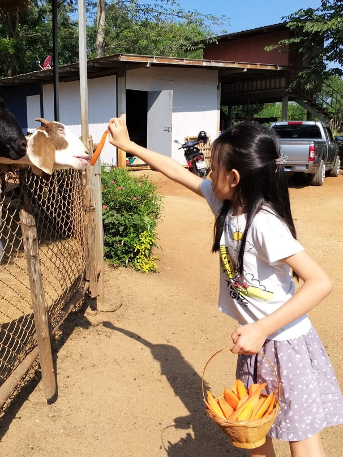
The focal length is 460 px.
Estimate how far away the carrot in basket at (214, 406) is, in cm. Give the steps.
Endpoints: (207, 390), (221, 418)
True size: about 12.9 cm
Apparent size = sqrt((221 - 207)^2 + (418 - 390)^2) = 31 px
Depth = focal length * true size / apparent size = 460 * 12.9 / 31 = 191.4 cm
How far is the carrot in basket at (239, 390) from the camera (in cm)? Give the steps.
Endpoints: (235, 379), (244, 396)
True size: about 8.5 cm
Apparent size = sqrt((244 - 235)^2 + (396 - 379)^2) = 19 px
Depth = focal length * true size / apparent size = 460 * 8.5 / 19 = 205.8 cm
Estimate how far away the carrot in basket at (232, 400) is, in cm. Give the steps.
Endpoints: (224, 390), (236, 406)
True size: about 9.1 cm
Apparent size = sqrt((236 - 224)^2 + (406 - 390)^2) = 20 px
Depth = focal length * true size / apparent size = 460 * 9.1 / 20 = 209.3 cm
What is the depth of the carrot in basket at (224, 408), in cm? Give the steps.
Endpoints: (218, 396), (230, 418)
True size: about 10.6 cm
Apparent size = sqrt((230 - 218)^2 + (418 - 396)^2) = 25 px
Depth = focal length * true size / apparent size = 460 * 10.6 / 25 = 195.0 cm
